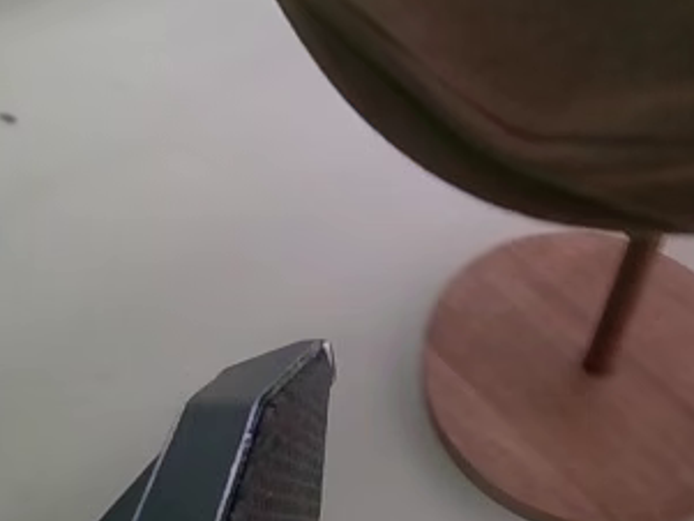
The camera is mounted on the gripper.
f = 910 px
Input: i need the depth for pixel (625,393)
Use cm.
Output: Pixel (625,393) sits about 35.3 centimetres away.
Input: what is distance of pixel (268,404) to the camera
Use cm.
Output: It's 7.8 centimetres away.
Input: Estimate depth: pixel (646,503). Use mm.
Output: It's 322 millimetres away.
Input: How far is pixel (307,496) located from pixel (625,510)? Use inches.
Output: Around 10.4 inches.
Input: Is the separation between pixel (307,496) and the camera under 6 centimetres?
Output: No
